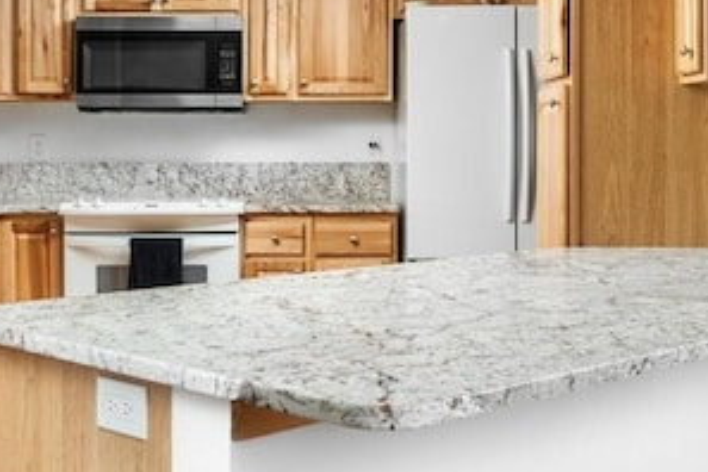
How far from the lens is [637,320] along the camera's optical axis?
1835 millimetres

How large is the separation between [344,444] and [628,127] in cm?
192

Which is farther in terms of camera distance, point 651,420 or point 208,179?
point 208,179

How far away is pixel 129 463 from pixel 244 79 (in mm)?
3738

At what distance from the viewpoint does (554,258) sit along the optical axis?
268 centimetres

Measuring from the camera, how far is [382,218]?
4946 mm

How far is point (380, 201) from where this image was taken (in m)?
5.46

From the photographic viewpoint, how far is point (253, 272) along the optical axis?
16.3ft

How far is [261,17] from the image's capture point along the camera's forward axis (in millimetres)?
5095

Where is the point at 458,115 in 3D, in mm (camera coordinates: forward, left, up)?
(4764, -451, 521)

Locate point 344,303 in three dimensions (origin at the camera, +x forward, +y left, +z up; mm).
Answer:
(1958, 18, -118)

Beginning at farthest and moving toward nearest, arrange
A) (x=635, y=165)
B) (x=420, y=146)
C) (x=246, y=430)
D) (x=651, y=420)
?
1. (x=420, y=146)
2. (x=635, y=165)
3. (x=651, y=420)
4. (x=246, y=430)

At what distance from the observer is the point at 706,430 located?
84.4 inches

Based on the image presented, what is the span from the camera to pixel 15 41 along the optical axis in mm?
5023

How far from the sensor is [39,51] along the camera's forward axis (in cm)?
504

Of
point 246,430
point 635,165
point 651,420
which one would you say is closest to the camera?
point 246,430

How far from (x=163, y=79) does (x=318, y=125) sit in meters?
0.87

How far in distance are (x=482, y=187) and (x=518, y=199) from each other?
6.3 inches

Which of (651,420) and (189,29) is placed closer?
(651,420)

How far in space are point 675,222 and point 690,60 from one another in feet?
1.54

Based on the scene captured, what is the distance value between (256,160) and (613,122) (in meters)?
2.64

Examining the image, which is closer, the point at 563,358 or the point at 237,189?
the point at 563,358

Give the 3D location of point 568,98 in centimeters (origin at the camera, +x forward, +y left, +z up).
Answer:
(319, -62, 40)
